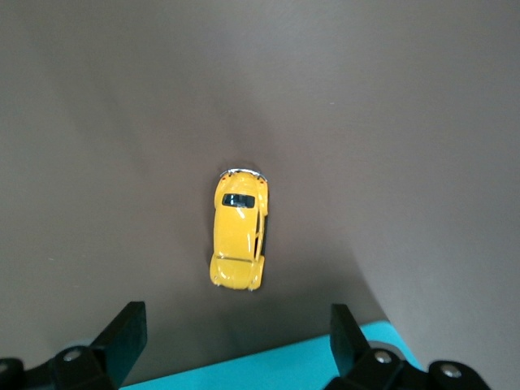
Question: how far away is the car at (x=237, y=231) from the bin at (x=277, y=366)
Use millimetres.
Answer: ~137 mm

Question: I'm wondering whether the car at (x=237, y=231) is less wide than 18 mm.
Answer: no

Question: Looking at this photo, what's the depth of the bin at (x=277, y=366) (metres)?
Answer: The depth is 0.287 m.

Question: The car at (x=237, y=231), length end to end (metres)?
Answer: Approximately 0.103 m.

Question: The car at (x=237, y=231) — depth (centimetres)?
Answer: Looks like 25.5 cm.

